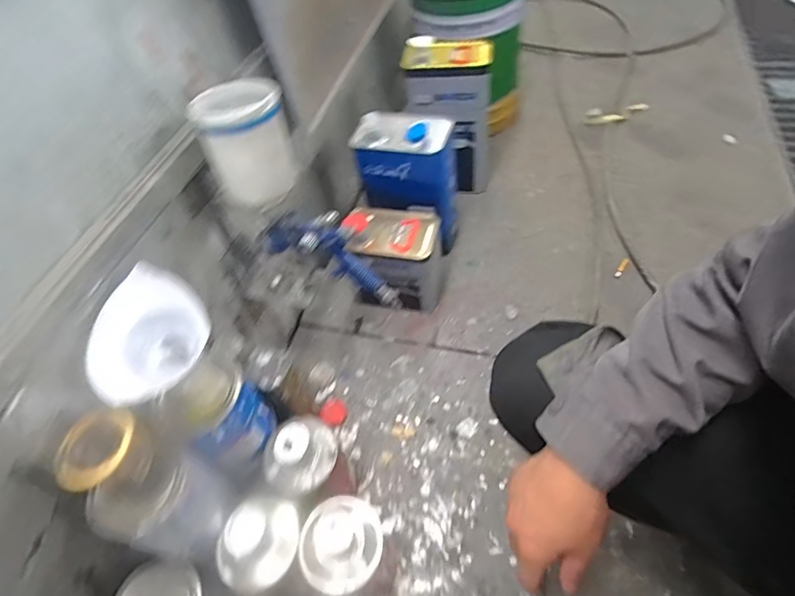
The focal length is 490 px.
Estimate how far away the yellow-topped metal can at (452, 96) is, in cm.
107.5
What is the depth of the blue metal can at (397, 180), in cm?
96.0
